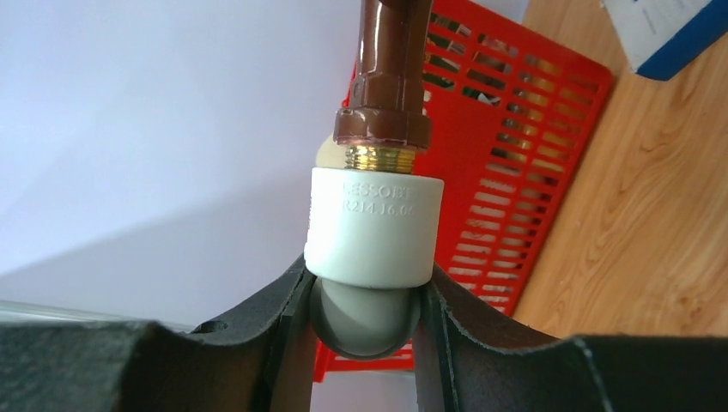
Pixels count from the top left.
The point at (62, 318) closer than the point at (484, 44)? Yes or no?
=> no
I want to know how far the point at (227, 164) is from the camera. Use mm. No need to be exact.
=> Its depth is about 654 millimetres.
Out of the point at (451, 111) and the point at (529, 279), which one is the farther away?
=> That would be the point at (529, 279).
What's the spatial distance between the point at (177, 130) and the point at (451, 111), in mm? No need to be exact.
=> Estimated: 495 millimetres.
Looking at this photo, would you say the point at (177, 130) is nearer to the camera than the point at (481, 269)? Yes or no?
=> no
